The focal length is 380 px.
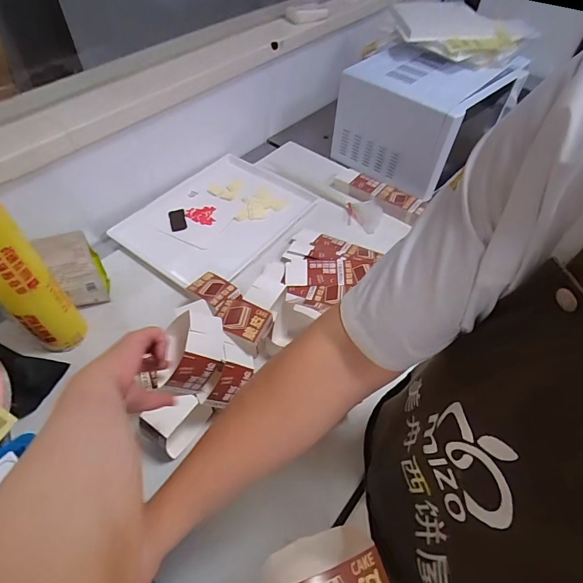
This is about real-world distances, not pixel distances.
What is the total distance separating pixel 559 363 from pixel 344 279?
61.5 cm

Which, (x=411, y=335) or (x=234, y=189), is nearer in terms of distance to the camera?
(x=411, y=335)

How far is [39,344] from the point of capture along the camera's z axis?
72.1 cm

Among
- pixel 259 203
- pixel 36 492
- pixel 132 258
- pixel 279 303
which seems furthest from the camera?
pixel 259 203

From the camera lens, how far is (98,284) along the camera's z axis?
780mm

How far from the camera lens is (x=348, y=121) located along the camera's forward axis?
100.8 centimetres

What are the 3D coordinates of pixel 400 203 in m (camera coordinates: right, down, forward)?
(0.279, -0.225, 0.977)

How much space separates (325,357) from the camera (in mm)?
332

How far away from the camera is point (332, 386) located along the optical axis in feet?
1.102

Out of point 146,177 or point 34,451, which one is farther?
point 146,177

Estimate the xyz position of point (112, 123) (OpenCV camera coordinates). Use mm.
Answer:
(-413, -386, 882)

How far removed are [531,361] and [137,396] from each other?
16.37 inches

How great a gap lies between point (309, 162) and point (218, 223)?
38.1cm

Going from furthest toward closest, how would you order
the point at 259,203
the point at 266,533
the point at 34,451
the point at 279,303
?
the point at 259,203, the point at 279,303, the point at 266,533, the point at 34,451

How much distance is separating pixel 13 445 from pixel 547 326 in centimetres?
59.5

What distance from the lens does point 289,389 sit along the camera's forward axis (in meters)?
0.339

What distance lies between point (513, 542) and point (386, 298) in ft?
0.607

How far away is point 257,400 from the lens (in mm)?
345

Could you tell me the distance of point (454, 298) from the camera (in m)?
0.273

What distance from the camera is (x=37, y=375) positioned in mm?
710

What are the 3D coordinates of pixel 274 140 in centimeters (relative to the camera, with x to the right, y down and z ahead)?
(-5.2, -46.6, 118.6)

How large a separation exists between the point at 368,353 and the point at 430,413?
0.083 metres

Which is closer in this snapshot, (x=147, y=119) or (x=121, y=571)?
(x=121, y=571)
